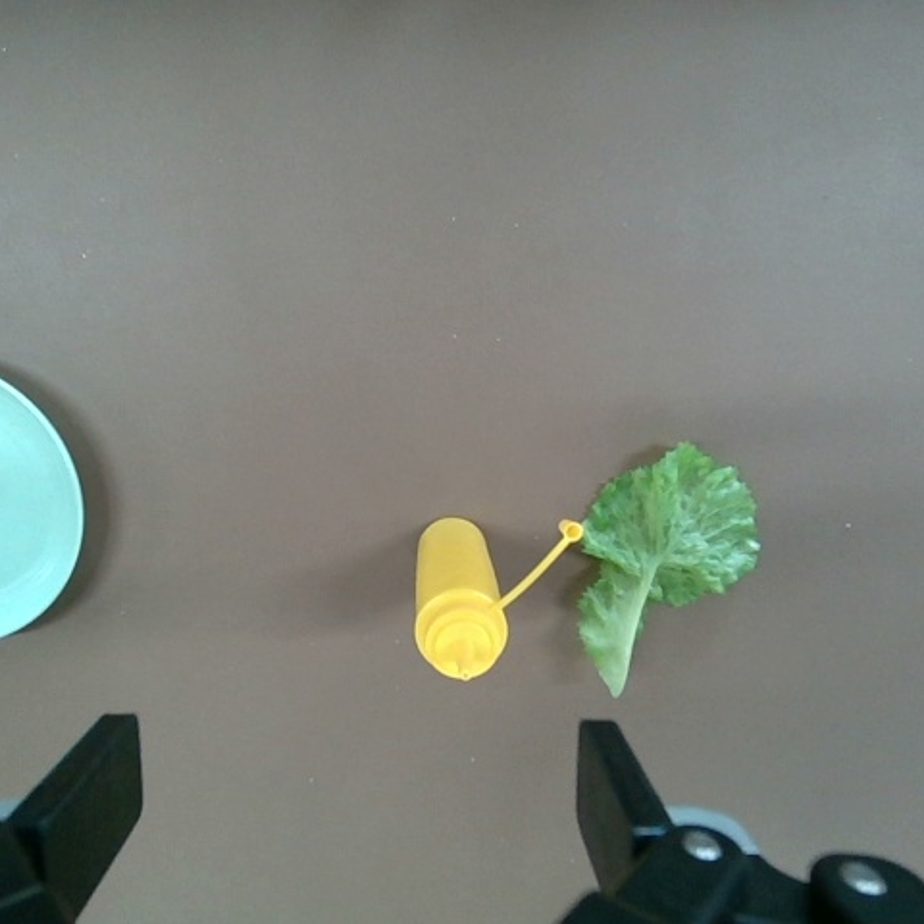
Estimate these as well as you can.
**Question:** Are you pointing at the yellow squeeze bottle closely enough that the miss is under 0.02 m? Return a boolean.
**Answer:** false

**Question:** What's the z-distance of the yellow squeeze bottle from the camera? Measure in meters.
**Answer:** The yellow squeeze bottle has a depth from the camera of 0.369 m.

